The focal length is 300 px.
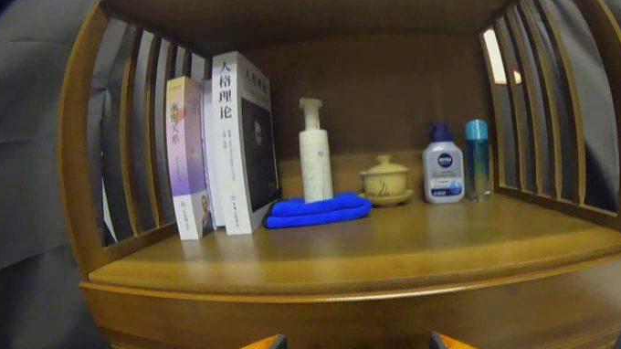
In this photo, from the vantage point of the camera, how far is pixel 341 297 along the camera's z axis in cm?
16.8

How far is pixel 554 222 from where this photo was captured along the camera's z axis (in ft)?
0.744

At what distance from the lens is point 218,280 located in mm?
204

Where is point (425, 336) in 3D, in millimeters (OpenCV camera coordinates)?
(71, 118, 154)

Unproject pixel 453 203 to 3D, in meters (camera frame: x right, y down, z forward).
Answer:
(0.208, 0.044, 0.400)

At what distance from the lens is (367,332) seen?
0.529ft

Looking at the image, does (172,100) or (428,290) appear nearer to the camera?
(428,290)

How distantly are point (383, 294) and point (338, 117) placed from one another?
42.2 cm

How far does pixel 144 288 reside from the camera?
0.208 metres

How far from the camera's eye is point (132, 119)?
13.84 inches

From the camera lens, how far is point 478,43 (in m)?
0.464

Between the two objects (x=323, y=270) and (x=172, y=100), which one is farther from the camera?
(x=172, y=100)

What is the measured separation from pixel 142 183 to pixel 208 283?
0.242 m

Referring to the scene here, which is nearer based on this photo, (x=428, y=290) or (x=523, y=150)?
(x=428, y=290)

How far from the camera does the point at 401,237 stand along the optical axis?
0.843ft

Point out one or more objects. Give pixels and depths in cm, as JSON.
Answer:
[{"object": "wooden countertop", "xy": [411, 251], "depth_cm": 21.7}, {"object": "blue cloth", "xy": [318, 211], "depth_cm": 36.8}]

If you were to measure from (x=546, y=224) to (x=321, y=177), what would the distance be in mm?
307

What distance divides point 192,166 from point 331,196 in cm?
20.4
